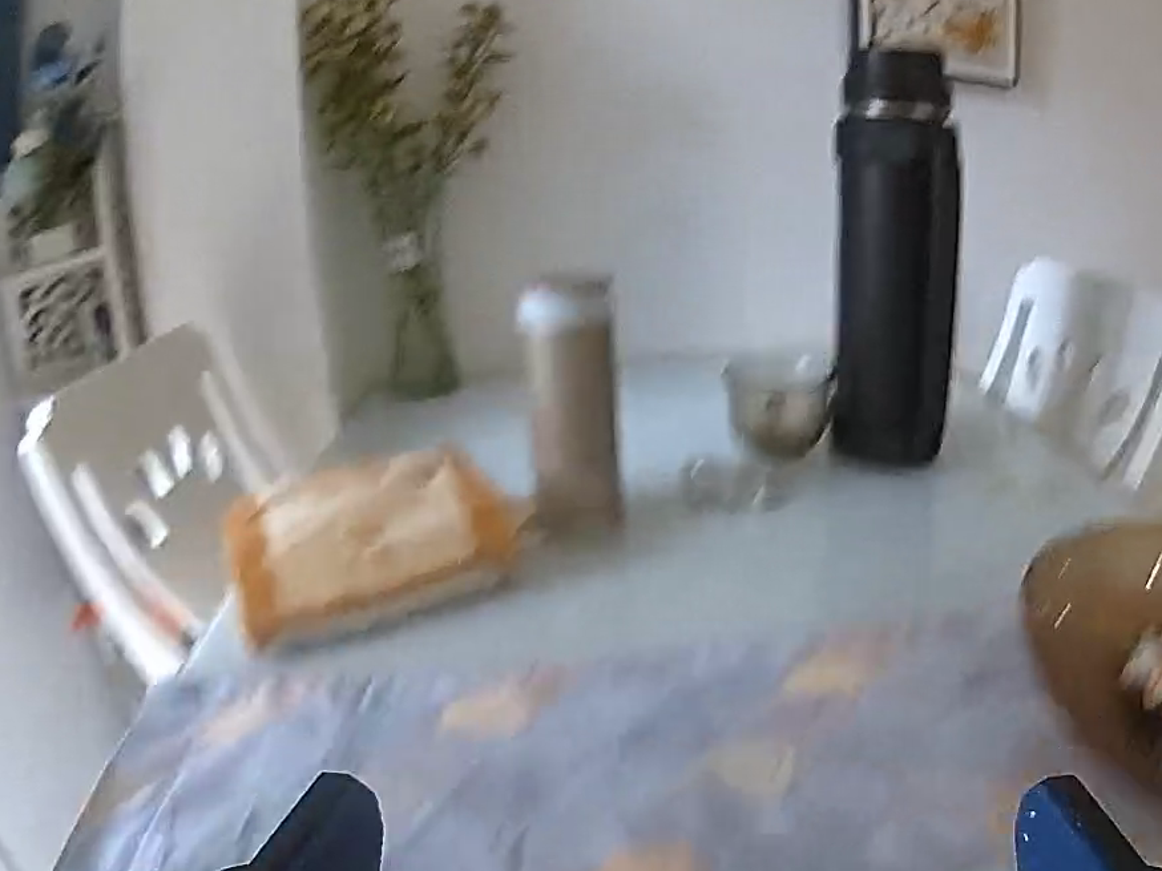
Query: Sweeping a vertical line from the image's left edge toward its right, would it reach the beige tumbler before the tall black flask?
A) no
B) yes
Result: B) yes
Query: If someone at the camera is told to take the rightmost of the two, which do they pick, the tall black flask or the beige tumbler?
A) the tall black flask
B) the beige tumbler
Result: A) the tall black flask
